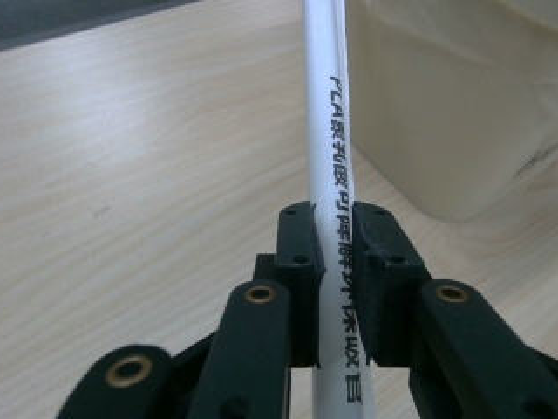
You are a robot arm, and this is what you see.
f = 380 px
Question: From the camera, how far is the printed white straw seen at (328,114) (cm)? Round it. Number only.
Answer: 12

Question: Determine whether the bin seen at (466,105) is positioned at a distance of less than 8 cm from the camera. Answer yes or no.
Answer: no

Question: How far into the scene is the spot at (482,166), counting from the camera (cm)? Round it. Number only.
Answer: 20

